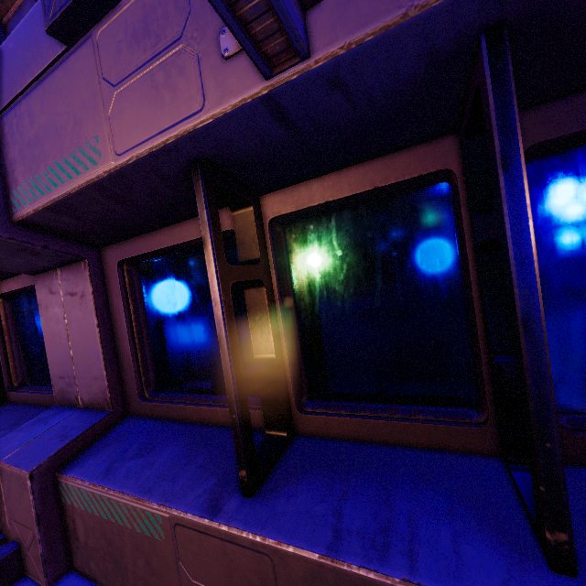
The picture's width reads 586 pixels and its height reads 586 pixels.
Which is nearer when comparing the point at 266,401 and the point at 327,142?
the point at 327,142

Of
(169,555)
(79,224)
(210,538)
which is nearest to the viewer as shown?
(210,538)

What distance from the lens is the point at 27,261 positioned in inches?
90.0

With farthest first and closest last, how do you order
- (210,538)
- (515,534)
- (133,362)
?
(133,362)
(210,538)
(515,534)

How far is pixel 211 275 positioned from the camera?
137cm

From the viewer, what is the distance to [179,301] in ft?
7.50

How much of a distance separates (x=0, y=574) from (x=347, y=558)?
2390mm

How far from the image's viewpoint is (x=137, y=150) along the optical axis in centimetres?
132

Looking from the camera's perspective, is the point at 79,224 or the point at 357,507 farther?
the point at 79,224

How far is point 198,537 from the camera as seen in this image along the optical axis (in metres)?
1.36

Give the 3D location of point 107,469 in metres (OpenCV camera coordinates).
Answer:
(-1.17, 1.11, 1.85)

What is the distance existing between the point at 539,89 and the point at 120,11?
1726 millimetres

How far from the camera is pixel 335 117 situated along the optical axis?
113 cm

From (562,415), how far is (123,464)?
237cm

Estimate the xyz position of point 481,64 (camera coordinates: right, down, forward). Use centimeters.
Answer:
(56, -68, 87)

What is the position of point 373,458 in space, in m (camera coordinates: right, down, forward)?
(0.39, 0.80, 1.41)

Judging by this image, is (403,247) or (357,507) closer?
(357,507)

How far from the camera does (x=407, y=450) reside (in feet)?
4.59

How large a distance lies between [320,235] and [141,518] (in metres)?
1.82

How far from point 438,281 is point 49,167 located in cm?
220

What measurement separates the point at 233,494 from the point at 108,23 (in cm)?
228

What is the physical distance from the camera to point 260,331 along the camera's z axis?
65.5 inches

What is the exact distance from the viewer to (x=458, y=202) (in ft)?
4.28
